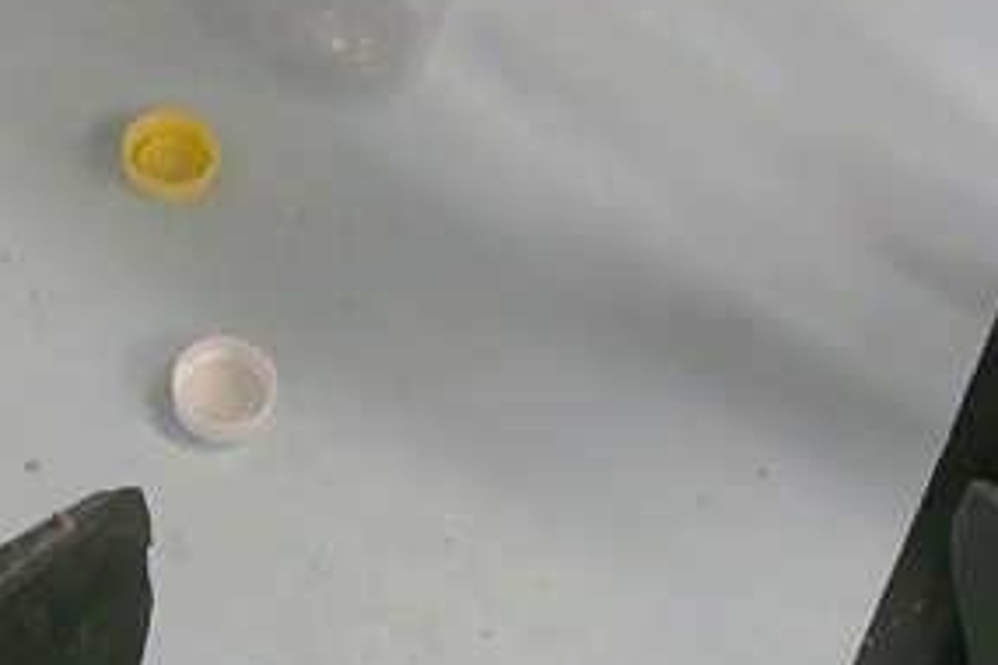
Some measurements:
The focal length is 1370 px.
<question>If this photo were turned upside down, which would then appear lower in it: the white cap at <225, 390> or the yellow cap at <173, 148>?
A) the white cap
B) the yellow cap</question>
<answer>B) the yellow cap</answer>
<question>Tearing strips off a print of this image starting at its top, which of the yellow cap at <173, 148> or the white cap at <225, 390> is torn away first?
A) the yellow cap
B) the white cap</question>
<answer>A) the yellow cap</answer>
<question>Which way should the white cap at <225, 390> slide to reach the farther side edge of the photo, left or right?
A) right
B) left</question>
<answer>A) right</answer>
